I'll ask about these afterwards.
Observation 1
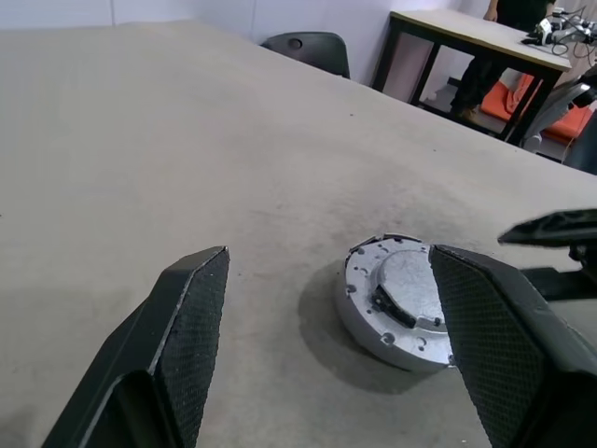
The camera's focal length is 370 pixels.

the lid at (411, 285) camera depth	19.9 centimetres.
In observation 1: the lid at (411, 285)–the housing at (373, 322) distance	3.1 centimetres.
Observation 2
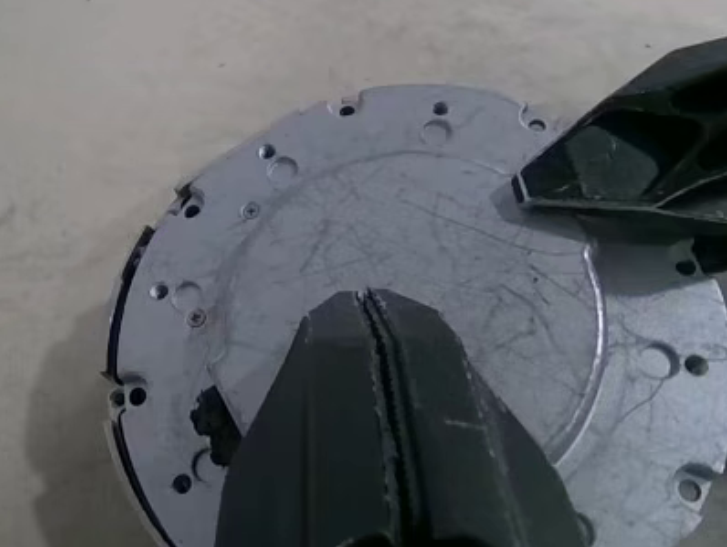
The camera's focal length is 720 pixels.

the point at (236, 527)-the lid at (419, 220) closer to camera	The point at (236, 527).
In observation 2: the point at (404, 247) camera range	11.5 centimetres.
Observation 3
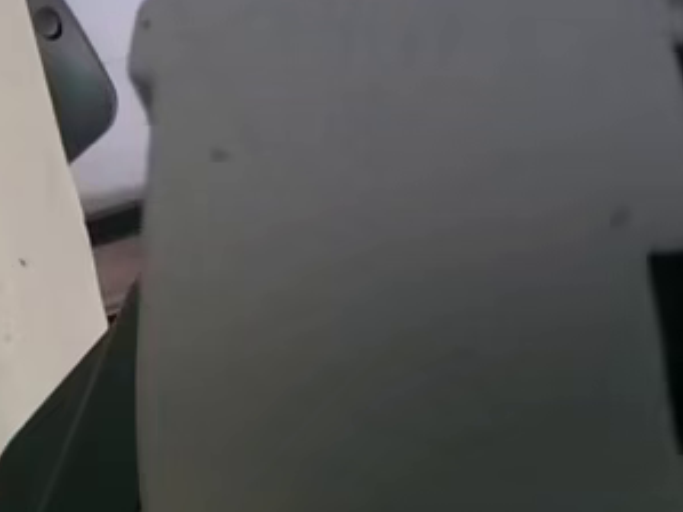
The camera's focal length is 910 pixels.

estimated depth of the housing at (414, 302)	6.1 centimetres.
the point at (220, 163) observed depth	6.5 centimetres.
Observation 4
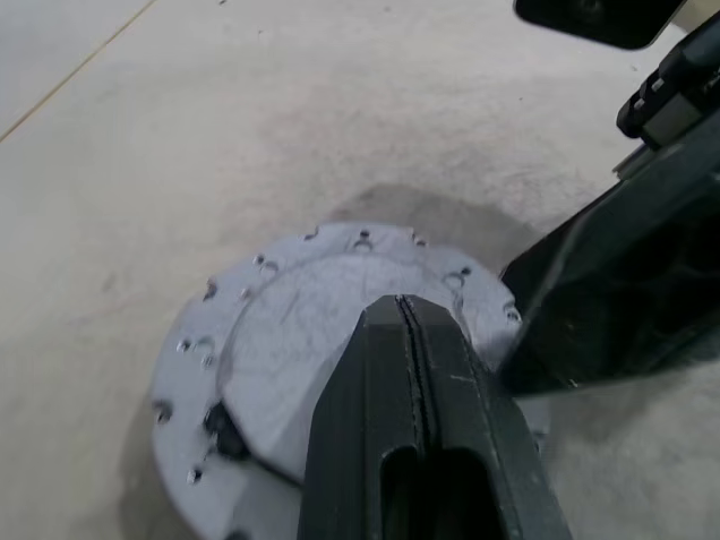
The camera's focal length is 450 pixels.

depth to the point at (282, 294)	11.0 centimetres.
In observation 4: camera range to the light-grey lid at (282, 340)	10.2 centimetres.
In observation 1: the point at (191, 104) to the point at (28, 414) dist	33.7 centimetres.
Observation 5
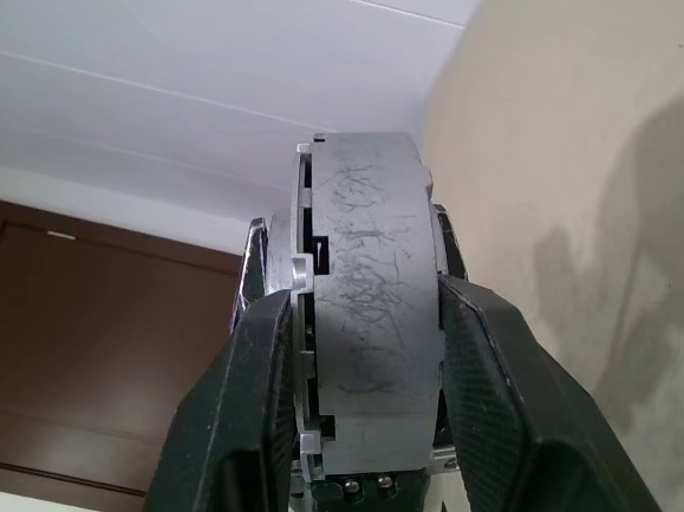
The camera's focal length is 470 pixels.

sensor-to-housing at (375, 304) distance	9.1 centimetres.
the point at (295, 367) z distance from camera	9.0 centimetres.
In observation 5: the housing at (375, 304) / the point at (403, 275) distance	0.8 centimetres.
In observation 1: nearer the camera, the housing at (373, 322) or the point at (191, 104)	The housing at (373, 322).
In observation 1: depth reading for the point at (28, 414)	15.1 centimetres.
